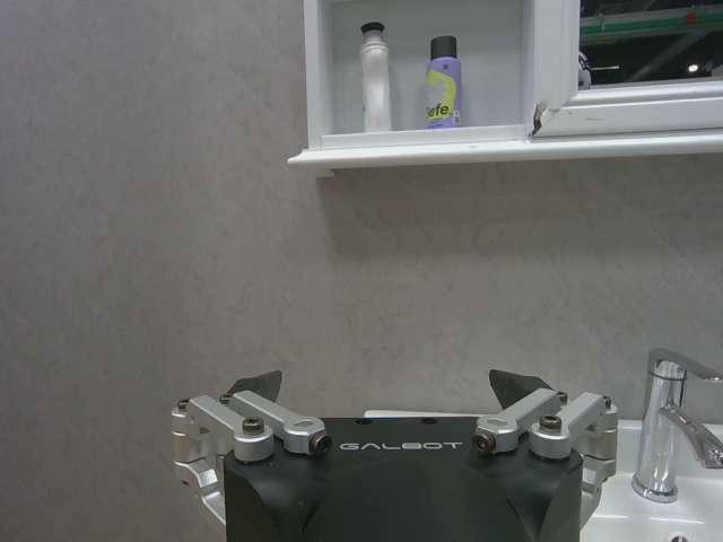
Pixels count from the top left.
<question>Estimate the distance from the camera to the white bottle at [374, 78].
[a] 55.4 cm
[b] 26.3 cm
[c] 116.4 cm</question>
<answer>[a]</answer>
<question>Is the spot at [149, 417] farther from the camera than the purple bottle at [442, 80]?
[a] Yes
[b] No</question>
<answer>[a]</answer>
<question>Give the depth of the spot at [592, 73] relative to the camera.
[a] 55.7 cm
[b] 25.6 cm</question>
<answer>[a]</answer>
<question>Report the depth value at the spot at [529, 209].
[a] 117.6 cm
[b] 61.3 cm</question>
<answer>[b]</answer>
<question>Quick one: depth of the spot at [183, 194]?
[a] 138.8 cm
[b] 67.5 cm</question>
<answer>[b]</answer>
